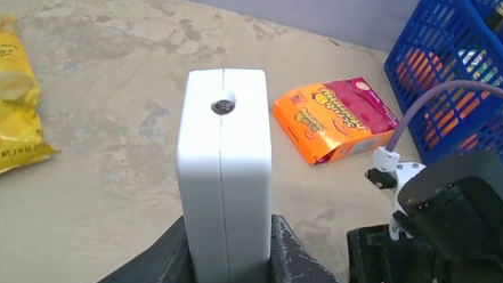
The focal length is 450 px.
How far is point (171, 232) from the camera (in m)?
0.119
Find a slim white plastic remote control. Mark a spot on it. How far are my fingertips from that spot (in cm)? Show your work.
Where the fingertips would meet: pixel (235, 222), depth ~ 14.8 cm
Slim white plastic remote control: pixel (224, 145), depth ~ 8.8 cm
Forward = object depth - fingertip depth = 8.8 - 14.8 = -6.0 cm
Right of the fingertips ~ 0.1 cm
Down from the fingertips ~ -2.5 cm
Straight-line distance = sqrt(forward**2 + right**2 + down**2) = sqrt((-6.0)**2 + 0.1**2 + (-2.5)**2) = 6.5 cm
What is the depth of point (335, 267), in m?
0.502
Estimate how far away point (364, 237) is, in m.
0.397
